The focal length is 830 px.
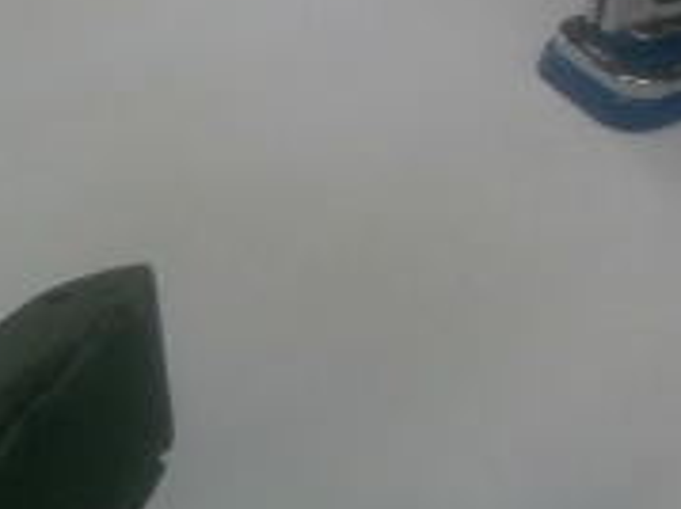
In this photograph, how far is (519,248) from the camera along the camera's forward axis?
0.226 m

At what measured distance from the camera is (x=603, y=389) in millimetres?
188

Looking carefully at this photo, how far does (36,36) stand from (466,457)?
242 millimetres

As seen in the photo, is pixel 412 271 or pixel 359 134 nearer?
pixel 412 271

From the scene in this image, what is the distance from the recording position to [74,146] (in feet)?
0.893

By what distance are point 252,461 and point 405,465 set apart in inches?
1.27

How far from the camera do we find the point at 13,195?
255 millimetres

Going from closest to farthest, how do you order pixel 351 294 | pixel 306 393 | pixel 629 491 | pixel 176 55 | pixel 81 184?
1. pixel 629 491
2. pixel 306 393
3. pixel 351 294
4. pixel 81 184
5. pixel 176 55

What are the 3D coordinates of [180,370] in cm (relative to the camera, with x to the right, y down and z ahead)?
(-3.6, 2.7, 20.2)

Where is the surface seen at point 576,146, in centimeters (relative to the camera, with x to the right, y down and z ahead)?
(7.7, -3.5, 26.0)

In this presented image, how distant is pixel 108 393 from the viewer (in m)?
0.084

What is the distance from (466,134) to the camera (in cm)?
26.8

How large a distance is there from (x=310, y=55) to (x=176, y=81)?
4.9 centimetres

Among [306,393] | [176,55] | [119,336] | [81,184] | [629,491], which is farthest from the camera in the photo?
[176,55]

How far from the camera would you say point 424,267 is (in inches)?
8.75

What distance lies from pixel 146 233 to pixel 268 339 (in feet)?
0.181

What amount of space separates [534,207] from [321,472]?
105 millimetres

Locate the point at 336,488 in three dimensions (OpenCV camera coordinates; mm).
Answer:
(0, 49, 175)

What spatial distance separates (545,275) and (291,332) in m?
0.069

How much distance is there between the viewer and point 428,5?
1.113ft

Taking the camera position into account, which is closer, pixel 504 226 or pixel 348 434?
pixel 348 434

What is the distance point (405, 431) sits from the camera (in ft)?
0.603

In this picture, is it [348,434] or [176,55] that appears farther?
[176,55]
